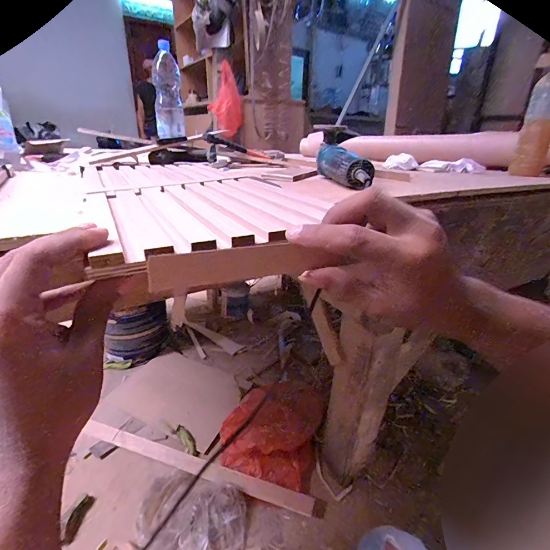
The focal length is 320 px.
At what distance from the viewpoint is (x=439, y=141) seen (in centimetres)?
134.5

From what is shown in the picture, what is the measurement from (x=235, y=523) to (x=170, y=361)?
726mm

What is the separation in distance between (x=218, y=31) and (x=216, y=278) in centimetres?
257.9

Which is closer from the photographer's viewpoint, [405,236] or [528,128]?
[405,236]

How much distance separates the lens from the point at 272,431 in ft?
3.293

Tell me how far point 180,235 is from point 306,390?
0.897 metres

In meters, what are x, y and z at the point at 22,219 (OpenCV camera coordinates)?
(-0.287, -0.063, 0.359)

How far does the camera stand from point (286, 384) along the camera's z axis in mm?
1147

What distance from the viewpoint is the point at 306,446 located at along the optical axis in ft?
3.304

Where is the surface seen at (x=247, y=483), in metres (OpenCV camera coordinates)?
(-0.078, 0.592, 0.896)

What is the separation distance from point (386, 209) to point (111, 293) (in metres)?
0.197

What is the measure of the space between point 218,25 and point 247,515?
270.4 cm

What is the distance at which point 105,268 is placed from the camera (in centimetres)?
20.5

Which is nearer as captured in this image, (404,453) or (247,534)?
(247,534)

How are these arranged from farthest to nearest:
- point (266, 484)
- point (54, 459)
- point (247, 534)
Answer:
point (266, 484), point (247, 534), point (54, 459)

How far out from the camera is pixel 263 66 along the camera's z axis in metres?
2.438

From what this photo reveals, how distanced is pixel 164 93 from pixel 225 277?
1.055 m

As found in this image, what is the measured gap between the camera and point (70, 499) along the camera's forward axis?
0.867m

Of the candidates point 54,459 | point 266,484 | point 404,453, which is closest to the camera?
point 54,459

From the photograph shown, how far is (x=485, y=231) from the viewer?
2.460ft

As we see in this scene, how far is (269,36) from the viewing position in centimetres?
230.7

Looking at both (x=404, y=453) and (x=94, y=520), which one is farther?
(x=404, y=453)

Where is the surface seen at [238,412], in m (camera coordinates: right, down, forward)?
(-0.123, 0.460, 1.056)
